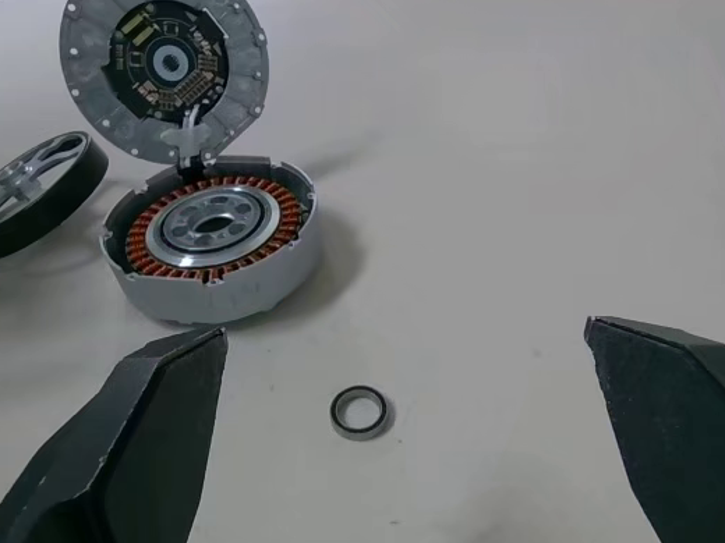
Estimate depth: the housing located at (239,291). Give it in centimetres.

That's 21.5 centimetres.

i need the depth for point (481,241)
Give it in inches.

About 10.0 inches from the camera.

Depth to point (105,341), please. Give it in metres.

Approximately 0.228 metres.

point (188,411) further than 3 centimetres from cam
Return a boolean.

True

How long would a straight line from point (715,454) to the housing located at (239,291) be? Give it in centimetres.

I'd say 17.2 centimetres.

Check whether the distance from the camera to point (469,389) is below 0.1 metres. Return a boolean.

False

